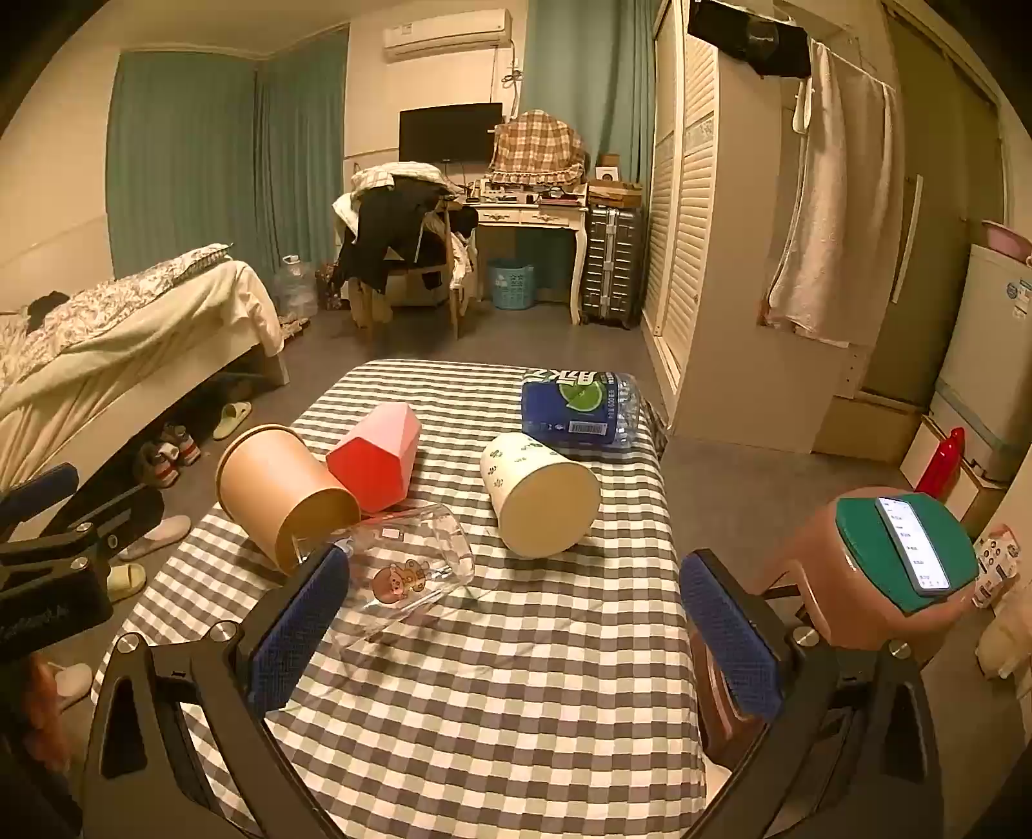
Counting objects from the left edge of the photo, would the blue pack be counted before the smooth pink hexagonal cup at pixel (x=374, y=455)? no
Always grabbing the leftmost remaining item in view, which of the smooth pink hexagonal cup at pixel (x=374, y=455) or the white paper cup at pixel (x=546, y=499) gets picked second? the white paper cup
